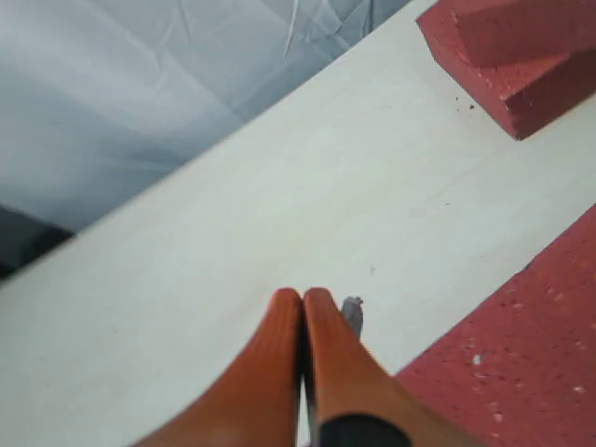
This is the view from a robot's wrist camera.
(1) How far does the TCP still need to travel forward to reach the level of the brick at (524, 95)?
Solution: approximately 197 mm
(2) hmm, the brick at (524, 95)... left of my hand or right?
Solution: right
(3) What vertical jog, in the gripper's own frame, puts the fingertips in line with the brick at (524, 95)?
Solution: up 33 mm
